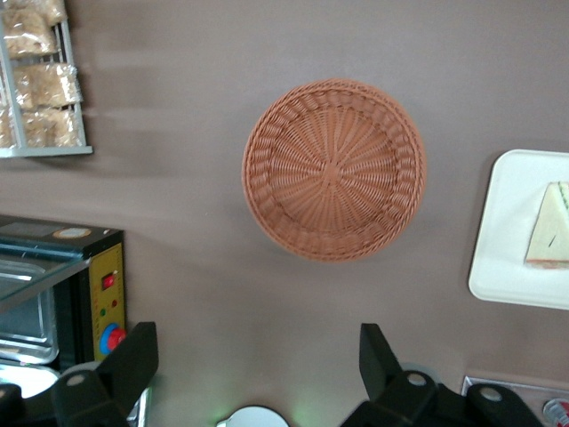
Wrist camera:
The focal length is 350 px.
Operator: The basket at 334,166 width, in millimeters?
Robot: 287 millimeters or so.
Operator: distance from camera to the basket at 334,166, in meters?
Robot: Maybe 0.587 meters.
